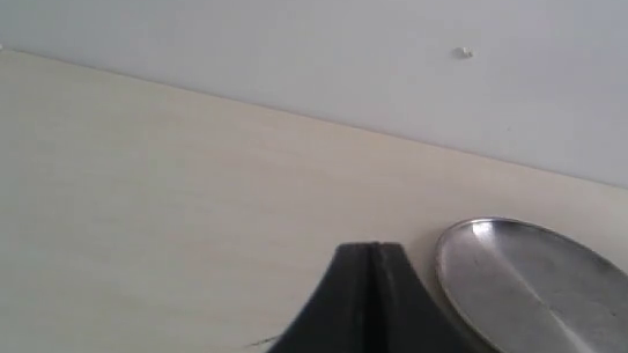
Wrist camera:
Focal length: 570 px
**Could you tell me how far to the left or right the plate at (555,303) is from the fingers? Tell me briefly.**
Around 0.159 metres to the right.

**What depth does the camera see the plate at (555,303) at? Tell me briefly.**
Estimated at 0.489 metres.

